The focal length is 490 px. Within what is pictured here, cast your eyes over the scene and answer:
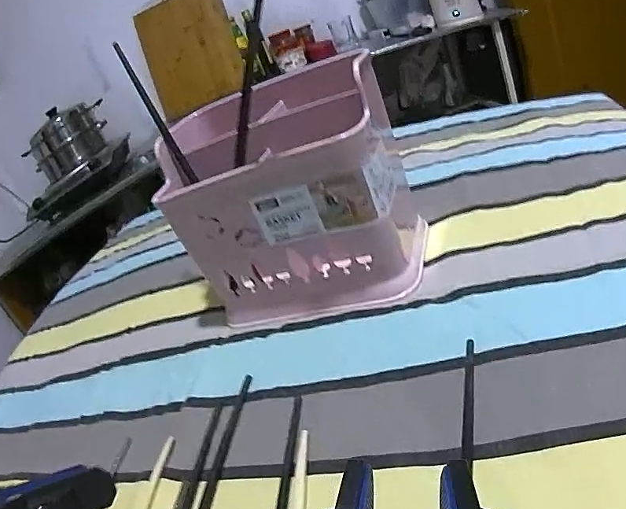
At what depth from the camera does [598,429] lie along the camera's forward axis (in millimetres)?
159

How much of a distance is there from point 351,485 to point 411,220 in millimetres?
248

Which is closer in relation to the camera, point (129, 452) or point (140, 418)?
point (129, 452)

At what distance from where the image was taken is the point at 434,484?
6.87 inches

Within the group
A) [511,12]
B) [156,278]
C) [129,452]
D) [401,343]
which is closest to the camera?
[401,343]

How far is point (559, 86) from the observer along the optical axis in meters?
1.463

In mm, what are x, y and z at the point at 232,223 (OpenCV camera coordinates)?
(-50, -20, 296)

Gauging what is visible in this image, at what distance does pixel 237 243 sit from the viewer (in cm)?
30.5

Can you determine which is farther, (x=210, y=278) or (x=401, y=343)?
(x=210, y=278)

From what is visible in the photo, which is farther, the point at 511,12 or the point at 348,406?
the point at 511,12

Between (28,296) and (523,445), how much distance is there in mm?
1665

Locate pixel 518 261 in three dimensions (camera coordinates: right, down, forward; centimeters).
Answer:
(12.0, 0.1, 26.7)

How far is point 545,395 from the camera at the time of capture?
18.4 centimetres

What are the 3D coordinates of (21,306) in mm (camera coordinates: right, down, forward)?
(-990, 116, 1415)

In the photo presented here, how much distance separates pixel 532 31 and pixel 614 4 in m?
0.395

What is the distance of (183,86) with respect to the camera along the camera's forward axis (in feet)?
5.244

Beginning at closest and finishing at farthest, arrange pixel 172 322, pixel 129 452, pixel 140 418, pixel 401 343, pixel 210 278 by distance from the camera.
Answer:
pixel 401 343
pixel 129 452
pixel 140 418
pixel 210 278
pixel 172 322

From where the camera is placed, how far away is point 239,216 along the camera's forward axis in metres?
0.292

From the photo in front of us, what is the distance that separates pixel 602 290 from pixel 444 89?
1577 mm

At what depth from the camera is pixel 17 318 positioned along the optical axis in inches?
54.60

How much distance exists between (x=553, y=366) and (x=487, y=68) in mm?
1601

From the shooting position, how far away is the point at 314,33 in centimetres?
162.0

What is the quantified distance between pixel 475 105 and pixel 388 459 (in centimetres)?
164.5
